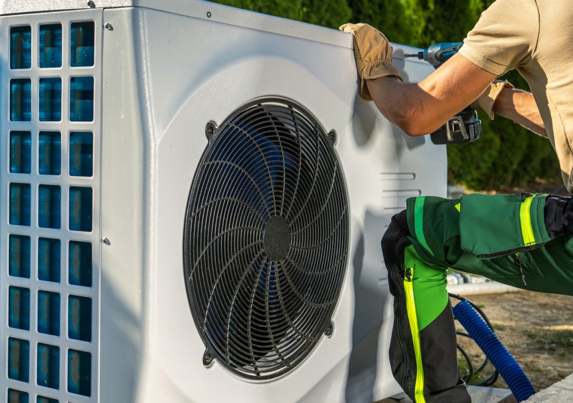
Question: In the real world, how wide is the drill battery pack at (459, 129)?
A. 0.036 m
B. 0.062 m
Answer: B

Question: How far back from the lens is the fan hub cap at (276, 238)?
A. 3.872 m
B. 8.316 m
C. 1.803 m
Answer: C

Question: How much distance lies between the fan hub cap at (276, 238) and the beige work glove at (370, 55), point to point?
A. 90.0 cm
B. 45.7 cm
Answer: B

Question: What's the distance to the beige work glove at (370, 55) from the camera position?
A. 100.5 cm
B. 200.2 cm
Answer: B

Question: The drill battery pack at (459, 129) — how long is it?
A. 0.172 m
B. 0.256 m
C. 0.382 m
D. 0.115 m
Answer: D

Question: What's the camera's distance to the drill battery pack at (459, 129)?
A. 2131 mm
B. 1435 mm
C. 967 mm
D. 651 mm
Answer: A

